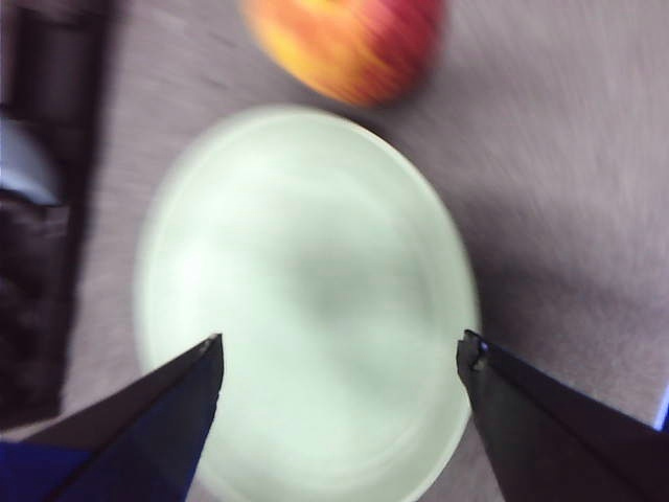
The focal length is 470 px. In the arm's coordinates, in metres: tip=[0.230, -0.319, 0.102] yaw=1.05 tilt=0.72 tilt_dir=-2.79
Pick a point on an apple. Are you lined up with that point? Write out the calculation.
Apple: at (346, 41)
Going straight down, the gripper lands at: (449, 327)
Gap right in the picture ~ -0.013 m
Gap up in the picture ~ 0.103 m
Picture right, in the arm's axes = (cos(yaw), sin(yaw)) = (cos(1.05), sin(1.05)) = (0.498, 0.867)
Picture up, in the arm's axes = (-sin(yaw), cos(yaw)) = (-0.867, 0.498)
Move = gap right * picture right + gap up * picture up = -0.013 * (0.498, 0.867) + 0.103 * (-0.867, 0.498) = (-0.096, 0.040) m
New position = tip + move = (0.230, -0.319) + (-0.096, 0.040) = (0.134, -0.279) m
Distance to move = sqrt((-0.096)**2 + 0.040**2) = 0.104 m
Lined up (within 0.02 m)? 0.104 >= 0.02, so no
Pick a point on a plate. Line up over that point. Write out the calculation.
Plate: at (303, 303)
Going straight down, the gripper lands at: (449, 327)
Gap right in the picture ~ -0.079 m
Gap up in the picture ~ 0.009 m
Picture right, in the arm's axes = (cos(yaw), sin(yaw)) = (cos(1.05), sin(1.05)) = (0.498, 0.867)
Picture up, in the arm's axes = (-sin(yaw), cos(yaw)) = (-0.867, 0.498)
Move = gap right * picture right + gap up * picture up = -0.079 * (0.498, 0.867) + 0.009 * (-0.867, 0.498) = (-0.047, -0.064) m
New position = tip + move = (0.230, -0.319) + (-0.047, -0.064) = (0.183, -0.383) m
Distance to move = sqrt((-0.047)**2 + (-0.064)**2) = 0.079 m
Lined up before moving (within 0.02 m)? 0.079 >= 0.02, so no
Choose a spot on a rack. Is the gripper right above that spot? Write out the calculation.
Rack: at (52, 72)
Going straight down, the gripper lands at: (449, 327)
Gap right in the picture ~ -0.278 m
Gap up in the picture ~ 0.171 m
Picture right, in the arm's axes = (cos(yaw), sin(yaw)) = (cos(1.05), sin(1.05)) = (0.498, 0.867)
Picture up, in the arm's axes = (-sin(yaw), cos(yaw)) = (-0.867, 0.498)
Move = gap right * picture right + gap up * picture up = -0.278 * (0.498, 0.867) + 0.171 * (-0.867, 0.498) = (-0.287, -0.156) m
New position = tip + move = (0.230, -0.319) + (-0.287, -0.156) = (-0.057, -0.475) m
Distance to move = sqrt((-0.287)**2 + (-0.156)**2) = 0.327 m
Lined up (within 0.02 m)? 0.327 >= 0.02, so no
